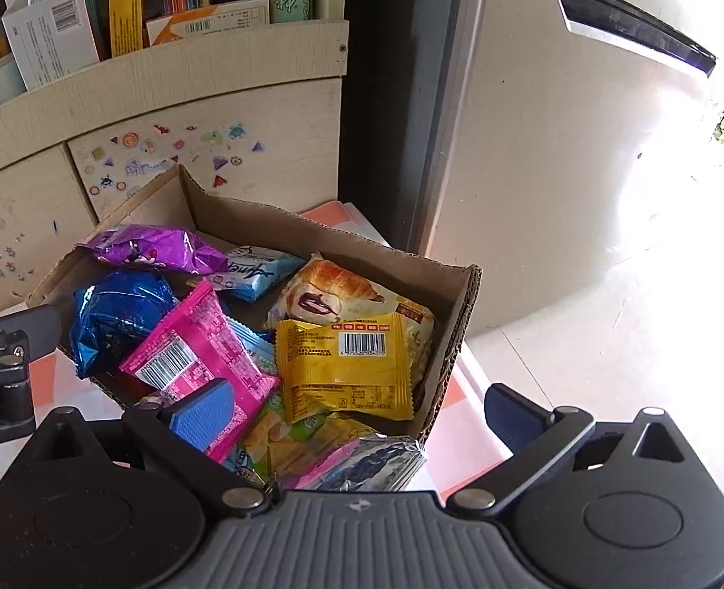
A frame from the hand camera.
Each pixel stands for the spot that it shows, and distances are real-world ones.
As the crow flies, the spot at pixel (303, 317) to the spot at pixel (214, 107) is 20.6cm.
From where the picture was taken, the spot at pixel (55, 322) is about 11.8cm away.
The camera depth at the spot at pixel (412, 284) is 29.6cm.
